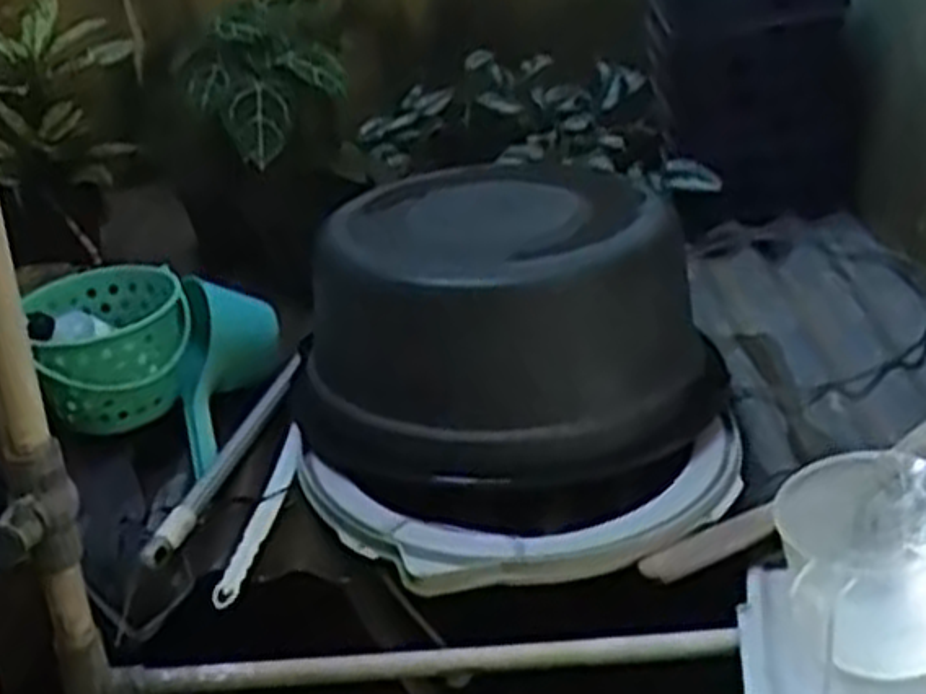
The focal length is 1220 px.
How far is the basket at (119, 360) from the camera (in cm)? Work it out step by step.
Edge pixels: (105, 266), (105, 435)
Physical size ≈ 18.5 cm
Size in pixels = 435 - 266 = 169 px
Distance from the camera = focal length * physical size / size in pixels = 1220 * 18.5 / 169 = 133.6 cm
